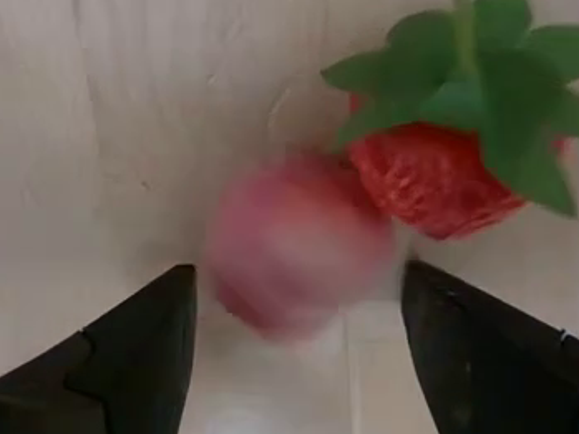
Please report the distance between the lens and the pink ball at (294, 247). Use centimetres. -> Maybe 9 centimetres.
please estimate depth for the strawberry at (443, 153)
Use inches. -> That's 3 inches.
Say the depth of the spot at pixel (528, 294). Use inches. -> Around 4 inches.
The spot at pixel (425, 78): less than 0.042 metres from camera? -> No.
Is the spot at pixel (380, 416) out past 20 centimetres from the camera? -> No.
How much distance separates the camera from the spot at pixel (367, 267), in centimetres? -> Approximately 9 centimetres.
